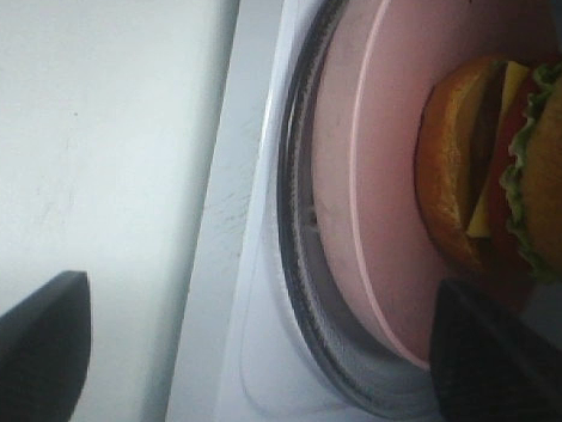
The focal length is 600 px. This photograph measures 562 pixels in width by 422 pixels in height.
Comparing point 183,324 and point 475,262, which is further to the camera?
point 475,262

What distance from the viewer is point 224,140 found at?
24.1cm

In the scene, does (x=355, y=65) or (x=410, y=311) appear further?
(x=410, y=311)

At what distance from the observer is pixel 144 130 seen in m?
0.241

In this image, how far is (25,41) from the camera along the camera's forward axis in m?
0.205

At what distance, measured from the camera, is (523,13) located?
317 mm

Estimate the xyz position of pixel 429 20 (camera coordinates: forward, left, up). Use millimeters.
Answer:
(284, -72, 92)

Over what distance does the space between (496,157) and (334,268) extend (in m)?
0.088

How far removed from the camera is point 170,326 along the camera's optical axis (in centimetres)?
26.3

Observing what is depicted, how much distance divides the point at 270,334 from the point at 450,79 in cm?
14.6

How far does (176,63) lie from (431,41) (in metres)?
0.125

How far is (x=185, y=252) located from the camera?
0.864 ft

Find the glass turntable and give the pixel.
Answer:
(293,292)

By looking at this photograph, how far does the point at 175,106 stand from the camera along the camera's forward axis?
0.250 meters

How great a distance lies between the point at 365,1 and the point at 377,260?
0.383 feet

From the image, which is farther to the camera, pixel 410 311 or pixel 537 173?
pixel 410 311

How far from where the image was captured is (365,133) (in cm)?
26.2

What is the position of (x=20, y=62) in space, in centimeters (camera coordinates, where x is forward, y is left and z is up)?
(20.5, 9.1, 5.2)
